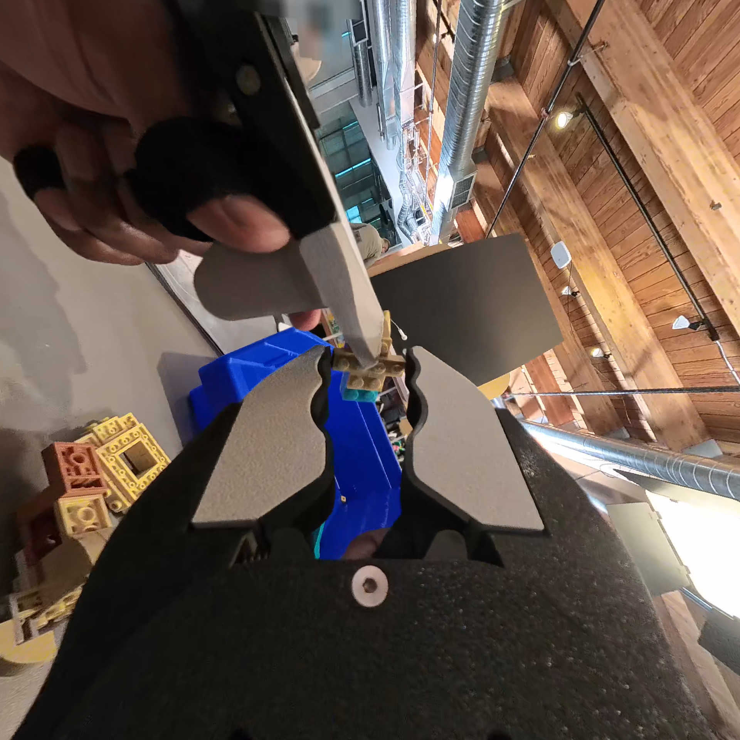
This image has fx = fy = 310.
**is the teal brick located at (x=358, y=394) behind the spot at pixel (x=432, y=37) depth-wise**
no

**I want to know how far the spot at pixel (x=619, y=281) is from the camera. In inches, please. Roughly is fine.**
124 inches or so.

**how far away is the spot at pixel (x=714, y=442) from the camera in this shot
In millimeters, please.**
Roughly 2905 millimeters from the viewpoint.

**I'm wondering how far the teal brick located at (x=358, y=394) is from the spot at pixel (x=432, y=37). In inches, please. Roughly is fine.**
Around 250 inches, point to point.

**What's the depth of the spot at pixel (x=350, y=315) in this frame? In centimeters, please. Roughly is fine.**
Somewhere near 11 centimeters.

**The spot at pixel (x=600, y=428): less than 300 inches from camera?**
yes

